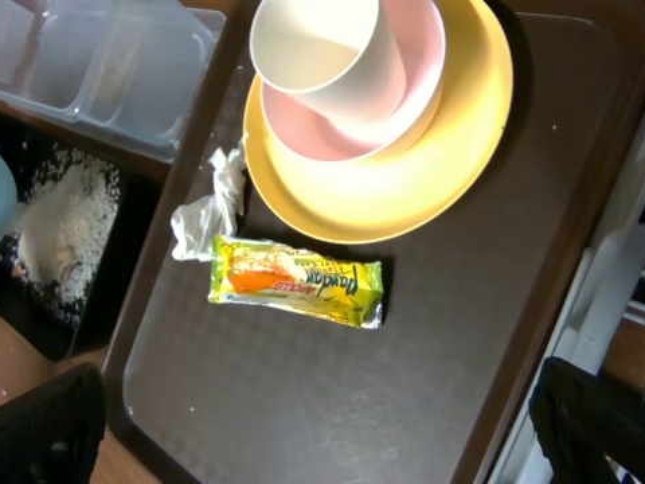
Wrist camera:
- How far apart are the jaw tips and the wrapper at x=296, y=281, in cm? Leave out the unit.
= 20.9
- how far is the white bowl at x=407, y=102 off the gripper centerline, left or right, in cm?
= right by 5.5
- depth of the white cup at x=316, y=47
(in cm) Leave out the unit.
= 23.1
- How far must the end effector move forward until its tips are level with the white bowl at x=407, y=102, in cm? Leave out the unit.
= 19.2
- From the jaws, how far left or right is the plate at x=464, y=149, in cm?
= right by 9.1
- Give the along-axis distance from the fingertip plane to the plate at x=464, y=149. (in cm) Leave out the unit.
= 19.1
- Gripper-to-white cup at x=316, y=47 alignment offset, please. (in cm)
= right by 0.1; up by 6.8
